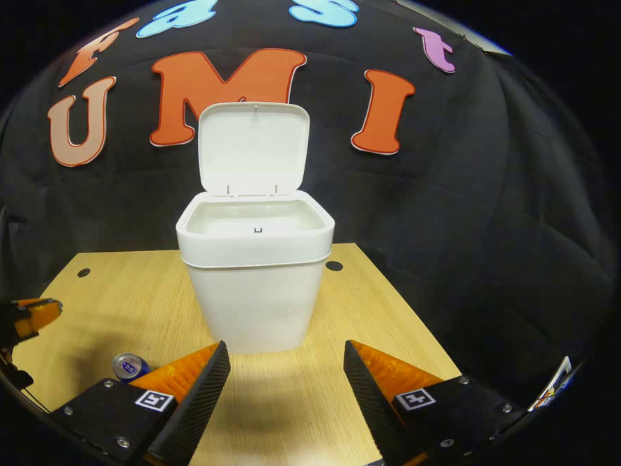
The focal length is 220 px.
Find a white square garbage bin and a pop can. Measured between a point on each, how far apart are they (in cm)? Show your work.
White square garbage bin: at (243, 246), depth: about 24.2 cm
Pop can: at (129, 365), depth: about 22.4 cm
Gap in the image plane: about 26.1 cm
Depth gap = 24.2 - 22.4 = 1.8 cm
Straight-line distance = sqrt(gap in the image plane^2 + depth gap^2) = sqrt(26.1^2 + 1.8^2) = 26.2 cm
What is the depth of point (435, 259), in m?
0.672
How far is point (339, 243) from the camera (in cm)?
77.7
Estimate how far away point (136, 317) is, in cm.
42.5
